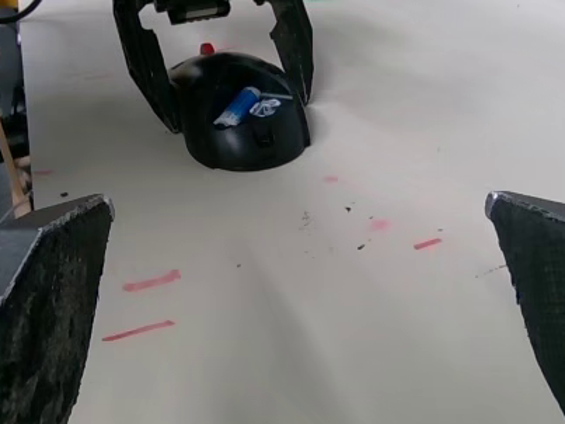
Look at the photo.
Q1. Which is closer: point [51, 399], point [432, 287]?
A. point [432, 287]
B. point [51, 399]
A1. B

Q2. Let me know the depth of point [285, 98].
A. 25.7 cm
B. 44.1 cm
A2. A

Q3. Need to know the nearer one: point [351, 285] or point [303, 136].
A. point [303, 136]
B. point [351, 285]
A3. B

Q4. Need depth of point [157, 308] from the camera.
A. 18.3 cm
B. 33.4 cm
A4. A

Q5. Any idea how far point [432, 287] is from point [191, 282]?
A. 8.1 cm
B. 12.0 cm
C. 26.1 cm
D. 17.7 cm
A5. A

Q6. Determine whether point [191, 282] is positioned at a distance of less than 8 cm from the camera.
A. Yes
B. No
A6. B

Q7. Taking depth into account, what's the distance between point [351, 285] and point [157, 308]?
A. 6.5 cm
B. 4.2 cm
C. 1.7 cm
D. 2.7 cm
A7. A

